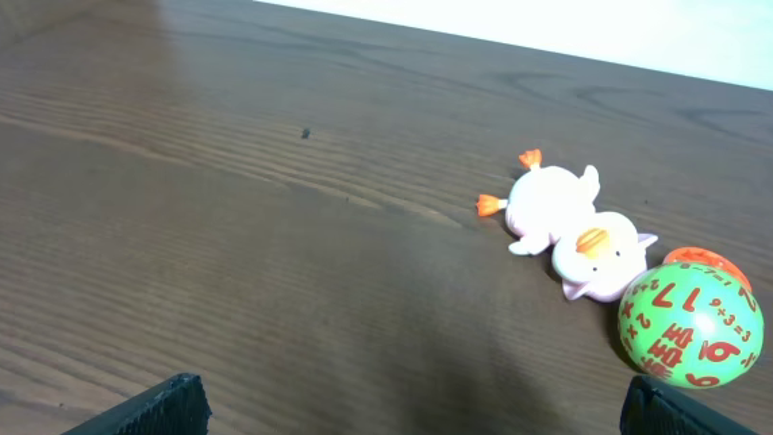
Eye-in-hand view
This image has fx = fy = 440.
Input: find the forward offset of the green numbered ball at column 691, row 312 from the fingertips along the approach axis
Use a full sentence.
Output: To be level with the green numbered ball at column 691, row 312, the gripper must still advance 10.1 centimetres.
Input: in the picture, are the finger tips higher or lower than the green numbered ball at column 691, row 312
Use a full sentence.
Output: In the picture, the finger tips appear lower than the green numbered ball at column 691, row 312.
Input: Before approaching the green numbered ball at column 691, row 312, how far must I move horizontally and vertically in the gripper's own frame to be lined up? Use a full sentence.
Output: The in-plane displacement from the gripper axis to the green numbered ball at column 691, row 312 amounts to 13.6 centimetres to the right and 4.8 centimetres down.
